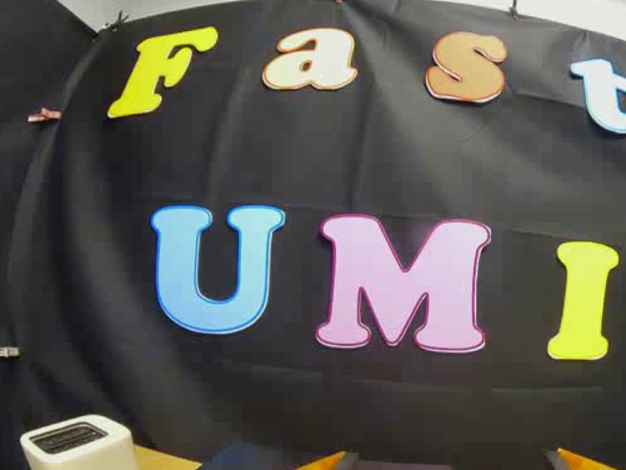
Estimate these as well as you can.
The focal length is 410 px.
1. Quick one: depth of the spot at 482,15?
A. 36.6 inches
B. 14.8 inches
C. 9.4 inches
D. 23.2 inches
A. 36.6 inches
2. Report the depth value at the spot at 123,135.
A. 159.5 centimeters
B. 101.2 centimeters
B. 101.2 centimeters
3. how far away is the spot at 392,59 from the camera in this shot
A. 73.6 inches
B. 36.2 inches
B. 36.2 inches
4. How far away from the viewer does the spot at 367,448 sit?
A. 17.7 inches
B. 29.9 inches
B. 29.9 inches
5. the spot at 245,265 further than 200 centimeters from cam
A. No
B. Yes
A. No
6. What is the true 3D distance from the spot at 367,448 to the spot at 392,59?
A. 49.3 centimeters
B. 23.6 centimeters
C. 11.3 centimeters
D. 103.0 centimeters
D. 103.0 centimeters
